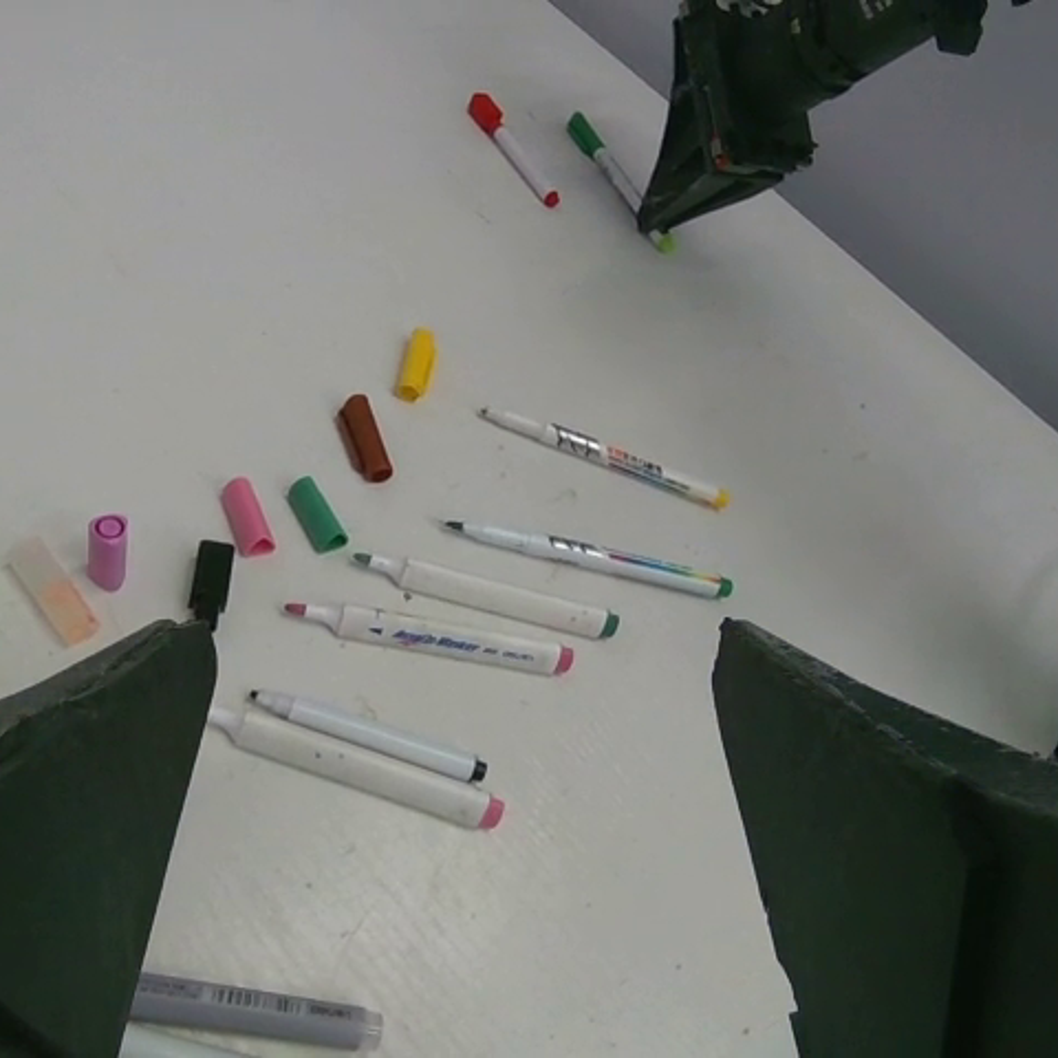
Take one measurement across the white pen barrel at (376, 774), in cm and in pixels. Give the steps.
Actual span ≈ 8.7 cm
Edges: (240, 726), (487, 813)
Span in pixels = √((487 - 240)² + (813 - 726)²) = 262 px
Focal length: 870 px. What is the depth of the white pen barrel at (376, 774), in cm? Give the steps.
Depth = focal length × actual span / span in pixels = 870 × 8.7 / 262 = 28.9 cm
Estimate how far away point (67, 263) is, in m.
0.383
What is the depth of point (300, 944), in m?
0.255
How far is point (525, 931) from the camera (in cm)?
27.9
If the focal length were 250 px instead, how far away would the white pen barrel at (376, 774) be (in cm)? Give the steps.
Depth = focal length × actual span / span in pixels = 250 × 8.7 / 262 = 8.3 cm
